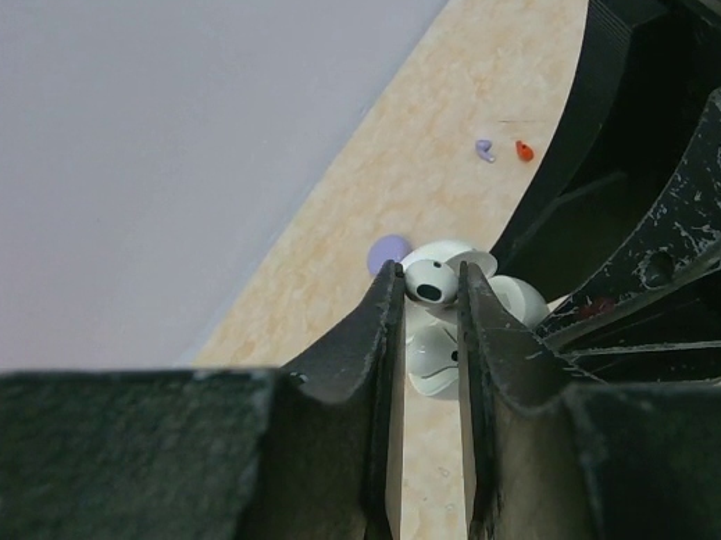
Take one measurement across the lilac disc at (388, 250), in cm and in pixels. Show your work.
True size ≈ 4.6 cm
Edges: (367, 261), (406, 242)
Apparent size = √((406 − 367)² + (261 − 242)²) = 43 px
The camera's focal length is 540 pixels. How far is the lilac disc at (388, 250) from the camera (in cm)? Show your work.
Depth = focal length × true size / apparent size = 540 × 4.6 / 43 = 57.8 cm
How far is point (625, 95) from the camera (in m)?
0.134
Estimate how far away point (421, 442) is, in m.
0.442
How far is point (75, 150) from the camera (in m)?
0.550
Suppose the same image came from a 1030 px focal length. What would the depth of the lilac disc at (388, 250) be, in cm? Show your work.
Depth = focal length × true size / apparent size = 1030 × 4.6 / 43 = 110.2 cm
